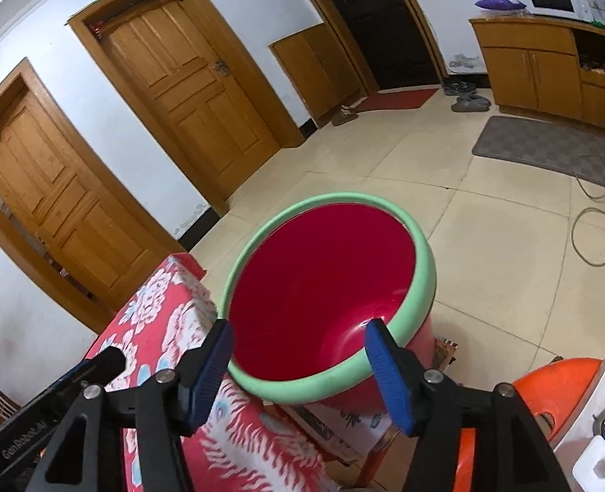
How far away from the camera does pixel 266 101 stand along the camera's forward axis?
197.4 centimetres

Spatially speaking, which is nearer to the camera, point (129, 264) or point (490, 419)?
point (490, 419)

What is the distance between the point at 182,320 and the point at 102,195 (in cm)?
185.2

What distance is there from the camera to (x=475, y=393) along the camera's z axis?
66 mm

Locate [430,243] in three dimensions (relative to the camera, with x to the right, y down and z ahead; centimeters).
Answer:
(44.3, -1.2, 86.0)

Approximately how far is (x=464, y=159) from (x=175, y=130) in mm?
1912

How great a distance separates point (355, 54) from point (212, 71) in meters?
1.345

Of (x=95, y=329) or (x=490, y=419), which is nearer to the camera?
(x=490, y=419)

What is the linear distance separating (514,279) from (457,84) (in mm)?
1677

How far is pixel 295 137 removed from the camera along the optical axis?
7.058 ft

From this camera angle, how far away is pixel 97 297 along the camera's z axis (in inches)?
68.75

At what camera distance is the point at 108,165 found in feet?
4.447

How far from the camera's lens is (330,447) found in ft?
1.110

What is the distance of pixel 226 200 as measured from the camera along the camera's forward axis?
2.137 meters

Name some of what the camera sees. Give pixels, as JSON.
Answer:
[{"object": "orange plastic stool", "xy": [555, 385]}]

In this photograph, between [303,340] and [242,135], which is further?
[242,135]

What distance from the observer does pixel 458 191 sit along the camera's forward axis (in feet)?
3.093

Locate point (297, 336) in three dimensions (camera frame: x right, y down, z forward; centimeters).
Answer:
(-0.7, 13.9, 40.0)
